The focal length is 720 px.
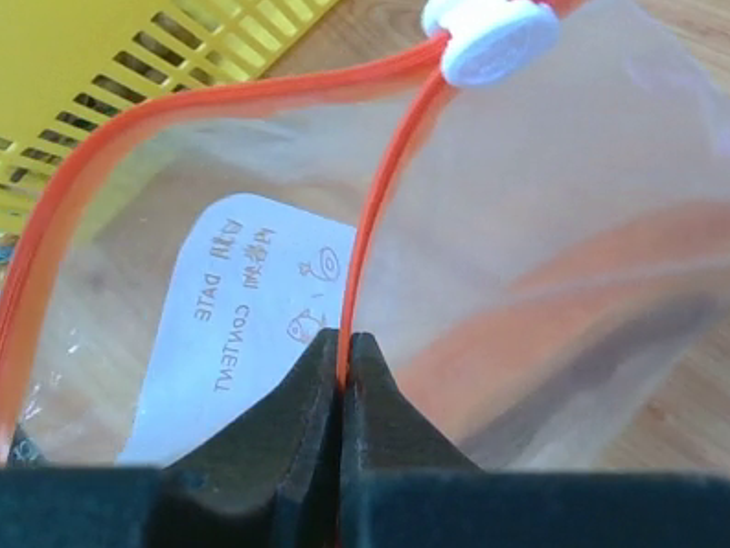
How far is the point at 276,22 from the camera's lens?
0.45m

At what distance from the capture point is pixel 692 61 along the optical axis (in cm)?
36.3

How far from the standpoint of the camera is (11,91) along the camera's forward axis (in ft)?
1.20

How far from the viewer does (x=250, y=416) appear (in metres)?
0.10

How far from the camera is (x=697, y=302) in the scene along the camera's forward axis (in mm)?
341

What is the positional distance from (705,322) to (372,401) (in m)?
0.28

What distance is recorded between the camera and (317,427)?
0.312 feet

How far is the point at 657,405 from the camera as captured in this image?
13.38 inches

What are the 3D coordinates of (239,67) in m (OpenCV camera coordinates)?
(-0.079, -0.132, 0.452)

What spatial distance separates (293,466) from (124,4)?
34.2 cm

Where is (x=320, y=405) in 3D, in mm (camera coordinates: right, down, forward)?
(-6, 19, 103)

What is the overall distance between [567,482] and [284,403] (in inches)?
2.90

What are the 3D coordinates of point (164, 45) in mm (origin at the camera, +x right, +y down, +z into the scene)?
(-112, -128, 399)

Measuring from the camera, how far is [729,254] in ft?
1.11

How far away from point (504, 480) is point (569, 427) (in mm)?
339

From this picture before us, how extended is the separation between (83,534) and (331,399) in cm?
7.7

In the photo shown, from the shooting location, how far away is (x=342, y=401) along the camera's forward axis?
0.11 metres

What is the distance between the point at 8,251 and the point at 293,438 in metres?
0.52
